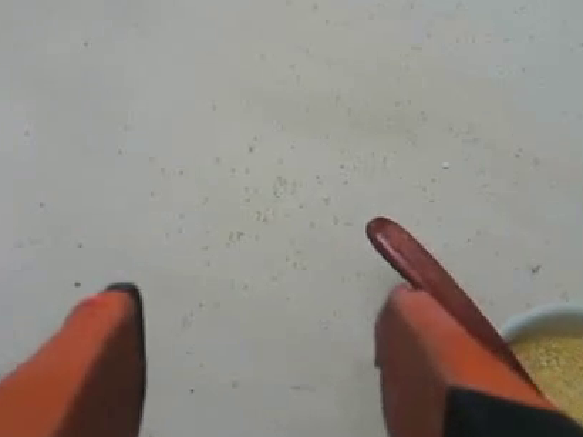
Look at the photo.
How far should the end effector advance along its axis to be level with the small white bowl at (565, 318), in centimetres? about 14.5 cm
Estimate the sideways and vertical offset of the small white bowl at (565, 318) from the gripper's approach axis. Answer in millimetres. right by 123 mm, then down by 95 mm
